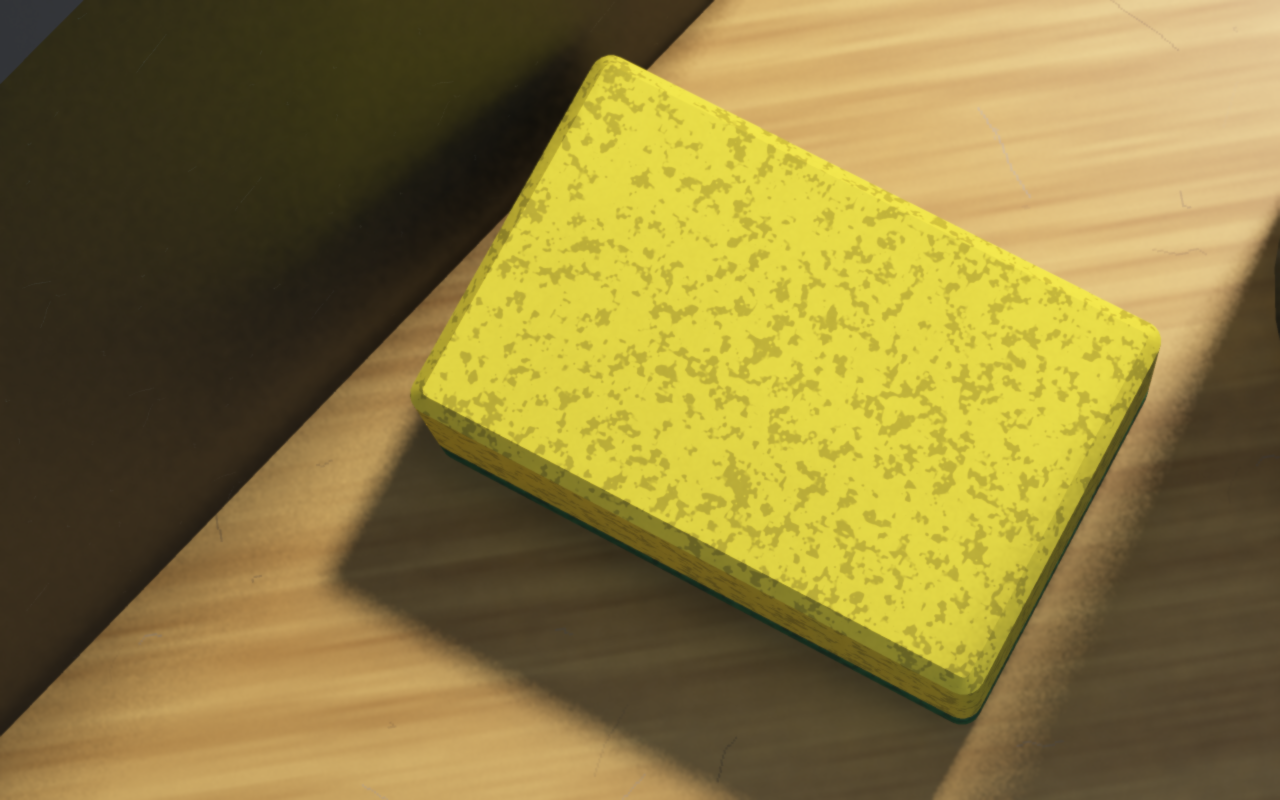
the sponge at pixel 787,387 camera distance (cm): 49
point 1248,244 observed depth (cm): 52
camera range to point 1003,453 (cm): 48
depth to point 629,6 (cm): 50
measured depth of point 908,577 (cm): 48
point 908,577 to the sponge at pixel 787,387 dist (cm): 3
